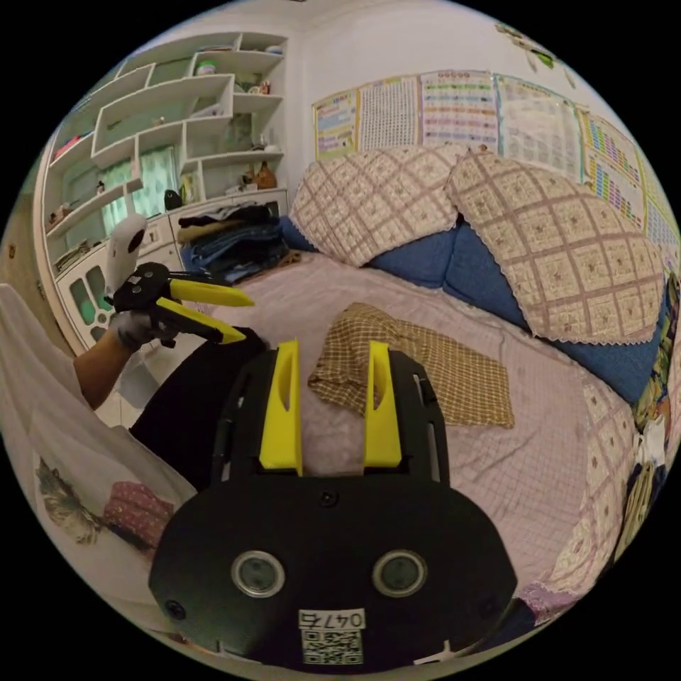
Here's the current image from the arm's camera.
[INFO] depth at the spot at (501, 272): 0.546 m
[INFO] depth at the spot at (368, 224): 0.844 m
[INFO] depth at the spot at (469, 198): 0.576 m
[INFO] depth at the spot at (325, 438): 0.345 m
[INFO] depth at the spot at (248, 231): 0.800 m
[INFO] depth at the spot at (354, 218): 0.881 m
